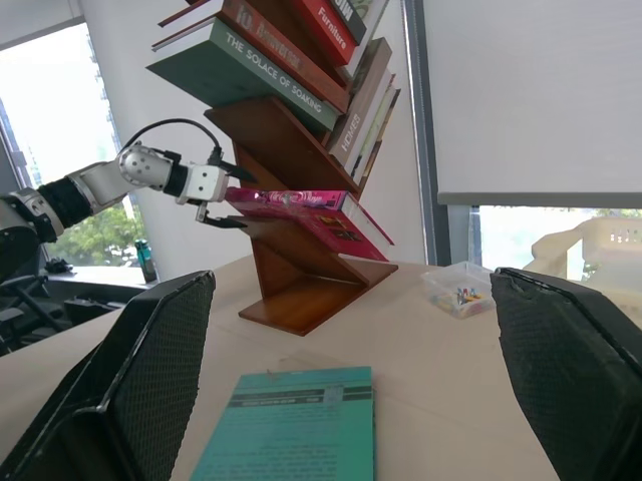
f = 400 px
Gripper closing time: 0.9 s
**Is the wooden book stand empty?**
No, the wooden stand is holding several books.

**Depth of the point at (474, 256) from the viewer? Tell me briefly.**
Maybe 1.021 m.

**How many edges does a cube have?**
12 edges

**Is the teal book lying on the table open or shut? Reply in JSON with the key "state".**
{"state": "shut"}

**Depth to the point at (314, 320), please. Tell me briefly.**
Somewhere near 0.627 m.

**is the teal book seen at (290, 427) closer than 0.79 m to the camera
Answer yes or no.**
yes

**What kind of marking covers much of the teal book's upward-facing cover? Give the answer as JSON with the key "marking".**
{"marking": "printed text"}

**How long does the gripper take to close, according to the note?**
0.9 s

